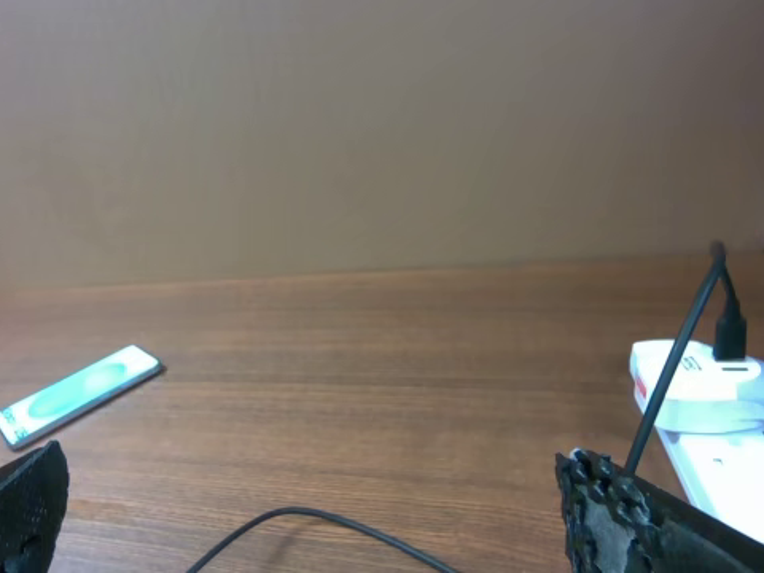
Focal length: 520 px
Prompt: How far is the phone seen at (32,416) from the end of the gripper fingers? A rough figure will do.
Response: Around 45 cm

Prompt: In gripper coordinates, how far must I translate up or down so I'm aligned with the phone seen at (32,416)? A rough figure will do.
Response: 22 cm down

